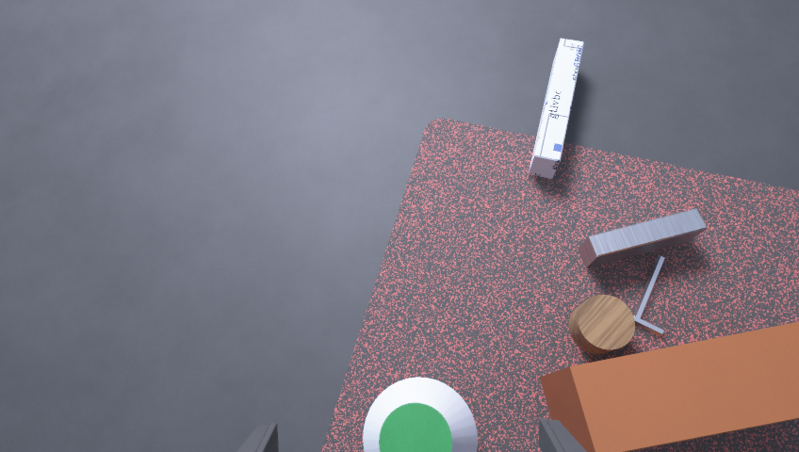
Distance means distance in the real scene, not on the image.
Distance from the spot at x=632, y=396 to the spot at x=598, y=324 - 7.2 centimeters
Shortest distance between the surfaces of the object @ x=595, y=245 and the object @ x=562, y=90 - 5.6 centimeters
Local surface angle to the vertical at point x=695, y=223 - 90 deg
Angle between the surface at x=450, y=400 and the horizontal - 58 deg
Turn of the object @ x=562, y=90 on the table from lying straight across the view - 74 deg
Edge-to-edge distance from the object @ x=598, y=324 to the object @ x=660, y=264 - 0.6 centimeters
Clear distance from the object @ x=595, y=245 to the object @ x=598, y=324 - 2.3 centimeters
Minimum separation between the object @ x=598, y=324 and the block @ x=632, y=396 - 0.7 centimeters
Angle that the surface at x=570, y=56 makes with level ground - 0 deg
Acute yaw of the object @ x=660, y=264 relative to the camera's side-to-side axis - 60 deg
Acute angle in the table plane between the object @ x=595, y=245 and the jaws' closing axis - 13 deg
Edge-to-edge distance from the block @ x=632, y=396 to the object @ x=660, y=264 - 1.0 centimeters
